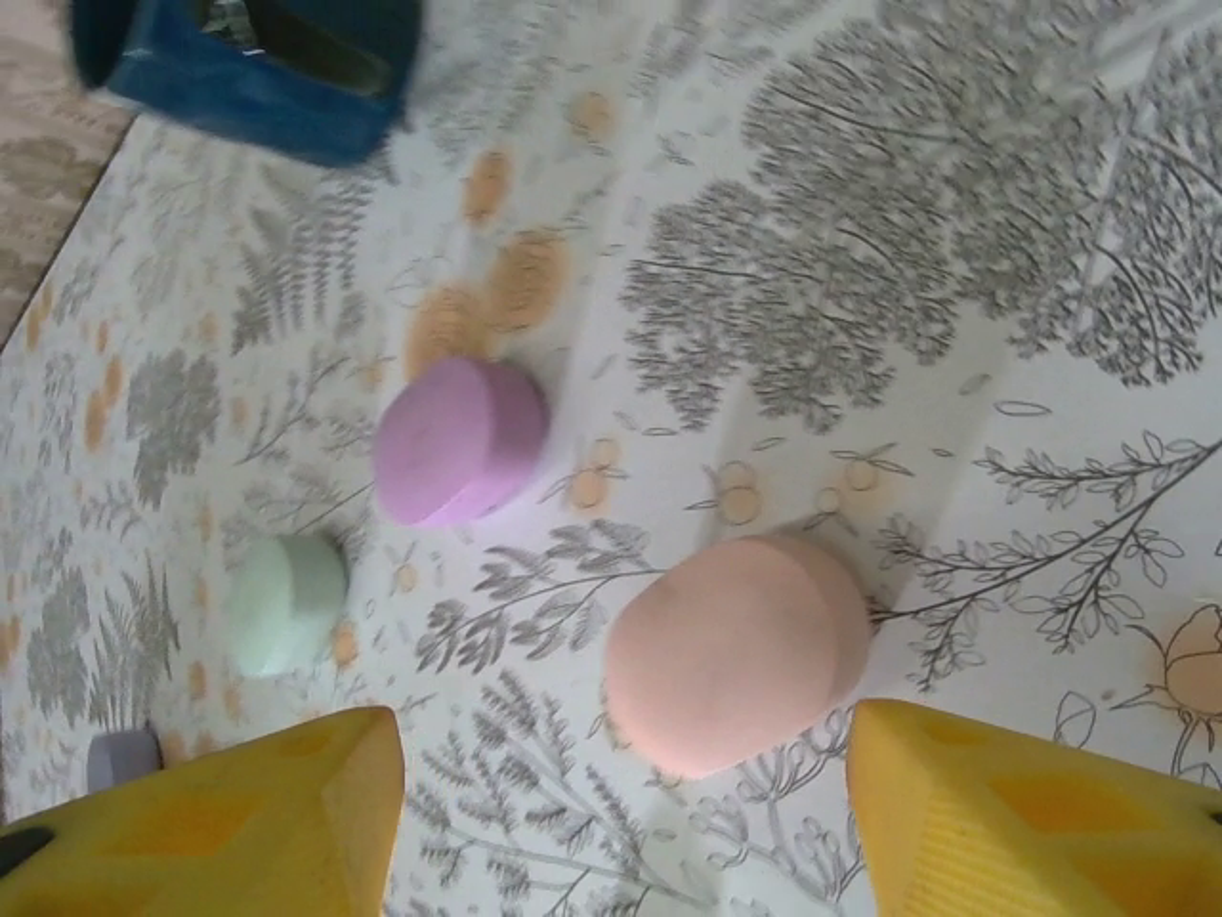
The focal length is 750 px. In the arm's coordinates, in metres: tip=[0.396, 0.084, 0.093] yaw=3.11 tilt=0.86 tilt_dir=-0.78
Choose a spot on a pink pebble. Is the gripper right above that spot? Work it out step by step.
Pink pebble: at (737, 650)
Spot straight below the gripper: (826, 673)
Gap right in the picture ≈ -0.017 m
Gap up in the picture ≈ 0.003 m
Picture right, in the arm's axes = (cos(yaw), sin(yaw)) = (cos(3.11), sin(3.11)) = (-1.000, 0.032)
Picture up, in the arm's axes = (-sin(yaw), cos(yaw)) = (-0.032, -1.000)
Move = gap right * picture right + gap up * picture up = -0.017 * (-1.000, 0.032) + 0.003 * (-0.032, -1.000) = (0.017, -0.004) m
New position = tip + move = (0.396, 0.084) + (0.017, -0.004) = (0.413, 0.080) m
Length of the move = sqrt(0.017^2 + (-0.004)^2) = 0.017 m
Lined up (within 0.02 m)? 0.017 < 0.02, so yes
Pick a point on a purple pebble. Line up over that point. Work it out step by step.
Purple pebble: at (459, 444)
Spot straight below the gripper: (826, 673)
Gap right in the picture ≈ -0.102 m
Gap up in the picture ≈ 0.052 m
Picture right, in the arm's axes = (cos(yaw), sin(yaw)) = (cos(3.11), sin(3.11)) = (-1.000, 0.032)
Picture up, in the arm's axes = (-sin(yaw), cos(yaw)) = (-0.032, -1.000)
Move = gap right * picture right + gap up * picture up = -0.102 * (-1.000, 0.032) + 0.052 * (-0.032, -1.000) = (0.100, -0.055) m
New position = tip + move = (0.396, 0.084) + (0.100, -0.055) = (0.496, 0.029) m
Length of the move = sqrt(0.100^2 + (-0.055)^2) = 0.114 m
Lined up already (within 0.02 m)? 0.114 >= 0.02, so no
